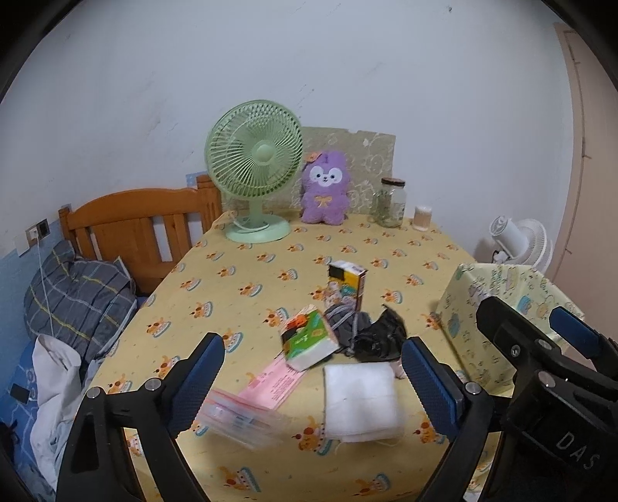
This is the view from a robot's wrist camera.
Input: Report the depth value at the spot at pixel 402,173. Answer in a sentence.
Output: The spot at pixel 402,173 has a depth from the camera of 692 millimeters.
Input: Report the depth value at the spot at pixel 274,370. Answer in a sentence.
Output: The spot at pixel 274,370 has a depth from the camera of 239 millimeters.
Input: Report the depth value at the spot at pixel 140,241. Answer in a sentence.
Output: The spot at pixel 140,241 has a depth from the camera of 759 millimeters.
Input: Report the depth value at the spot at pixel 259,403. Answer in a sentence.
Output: The spot at pixel 259,403 has a depth from the camera of 204 millimeters.
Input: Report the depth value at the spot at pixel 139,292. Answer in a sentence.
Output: The spot at pixel 139,292 has a depth from the camera of 832 millimeters.
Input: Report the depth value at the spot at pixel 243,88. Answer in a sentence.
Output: The spot at pixel 243,88 has a depth from the camera of 548 millimeters.
